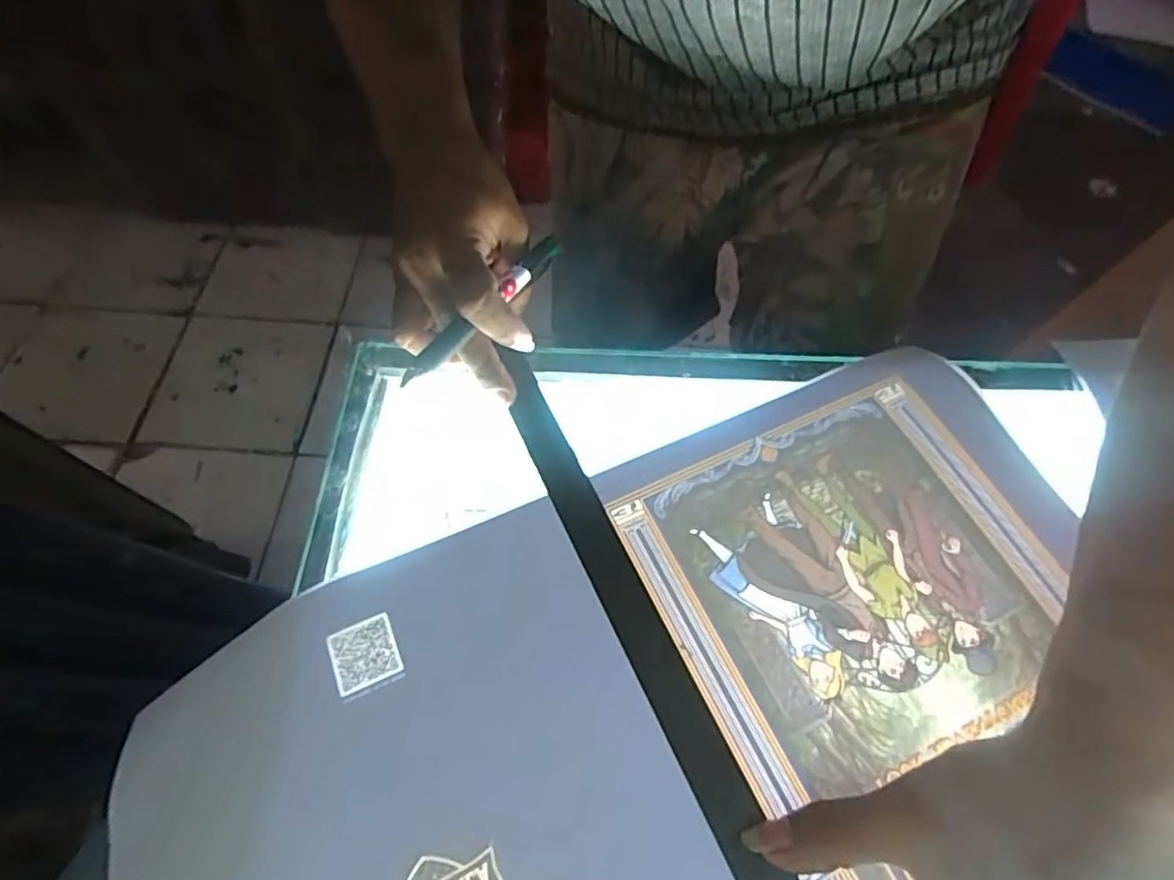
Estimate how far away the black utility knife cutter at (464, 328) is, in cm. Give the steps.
Edge pixels: (400, 385), (558, 242)
Physical size across the line of sight ≈ 11.5 cm
Apparent size = √((558 - 400)² + (385 - 242)²) = 213 px
Focal length ≈ 630 px
Distance from the camera = focal length × physical size / apparent size = 630 × 11.5 / 213 = 34.0 cm
